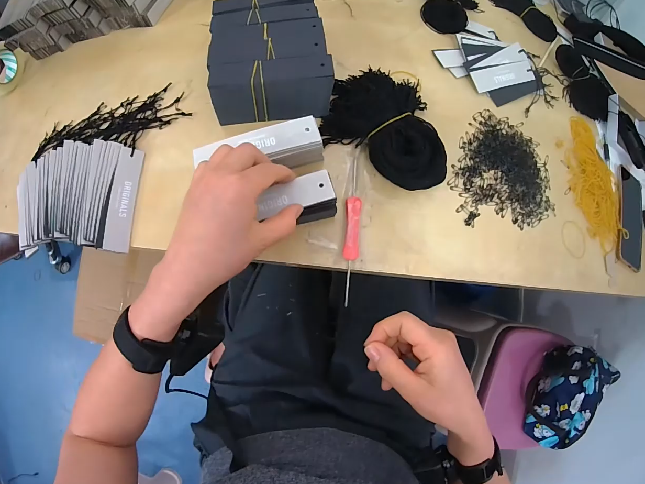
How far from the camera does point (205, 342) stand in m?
0.27

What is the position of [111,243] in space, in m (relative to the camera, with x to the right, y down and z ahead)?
(-0.232, -0.001, 0.301)

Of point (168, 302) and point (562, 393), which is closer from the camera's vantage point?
point (168, 302)

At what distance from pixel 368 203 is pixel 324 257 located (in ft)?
0.24

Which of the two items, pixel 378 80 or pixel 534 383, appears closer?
pixel 378 80

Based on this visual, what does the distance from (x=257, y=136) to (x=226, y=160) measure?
6.7 centimetres

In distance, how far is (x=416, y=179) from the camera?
12.33 inches

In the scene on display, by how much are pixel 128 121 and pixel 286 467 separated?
0.47m

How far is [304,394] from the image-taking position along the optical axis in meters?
0.41

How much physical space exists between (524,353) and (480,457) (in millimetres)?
444

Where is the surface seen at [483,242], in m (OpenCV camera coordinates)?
(0.181, -0.002, 0.330)

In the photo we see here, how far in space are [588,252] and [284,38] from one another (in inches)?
18.49

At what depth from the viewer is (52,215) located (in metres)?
0.29

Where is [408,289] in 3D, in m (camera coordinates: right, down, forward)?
(0.119, 0.063, 0.426)

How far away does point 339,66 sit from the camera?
377mm

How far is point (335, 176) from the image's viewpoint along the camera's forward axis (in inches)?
13.29

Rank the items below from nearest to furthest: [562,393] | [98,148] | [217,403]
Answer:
1. [98,148]
2. [217,403]
3. [562,393]

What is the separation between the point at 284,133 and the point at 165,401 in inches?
40.80

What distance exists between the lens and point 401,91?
34.4 centimetres

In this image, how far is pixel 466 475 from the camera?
0.25 m

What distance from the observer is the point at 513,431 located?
0.57 metres

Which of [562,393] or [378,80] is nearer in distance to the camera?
[378,80]

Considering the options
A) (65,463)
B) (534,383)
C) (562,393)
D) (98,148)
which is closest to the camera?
(65,463)
